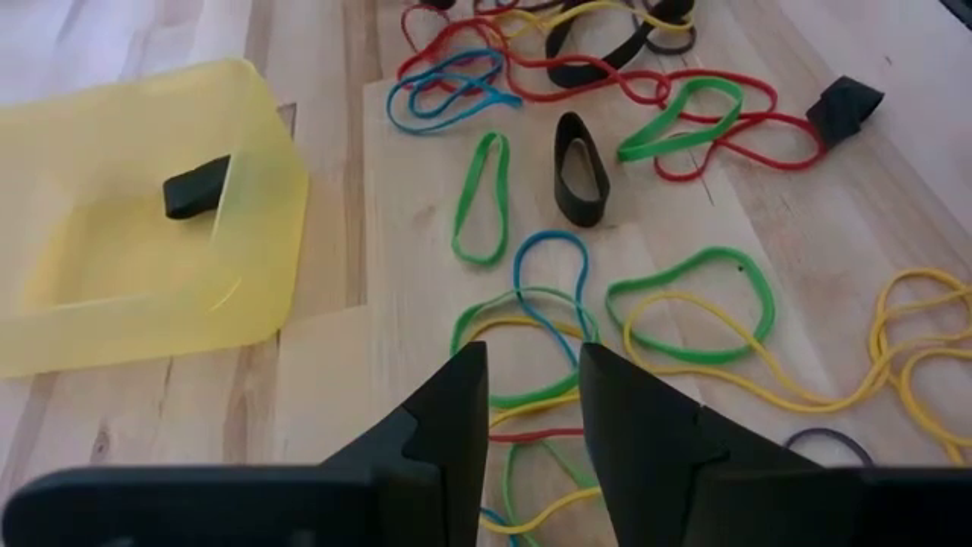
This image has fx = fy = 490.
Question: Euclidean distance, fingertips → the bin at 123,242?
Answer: ~0.276 metres

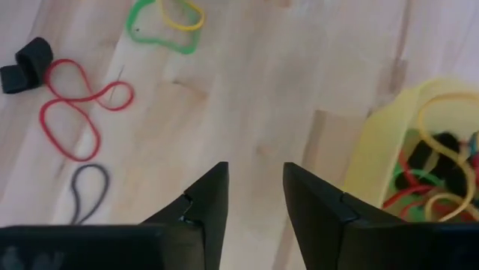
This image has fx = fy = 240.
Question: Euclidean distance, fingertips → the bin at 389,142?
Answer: ~0.087 metres

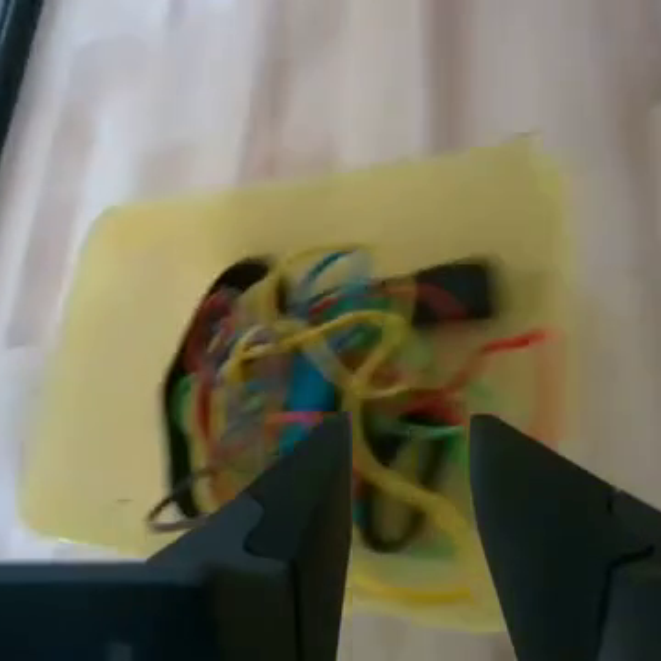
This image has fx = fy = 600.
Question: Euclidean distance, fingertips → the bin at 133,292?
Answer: ~0.181 metres

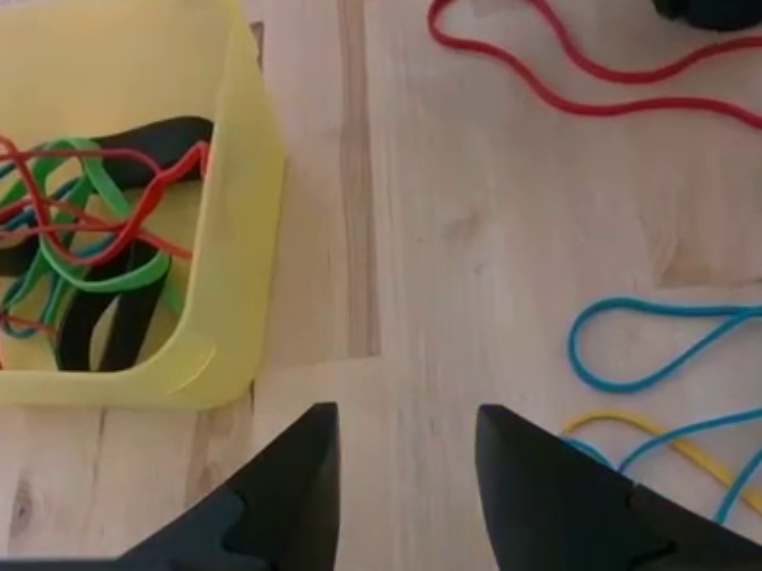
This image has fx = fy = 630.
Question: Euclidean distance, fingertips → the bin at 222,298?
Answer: ~0.080 metres

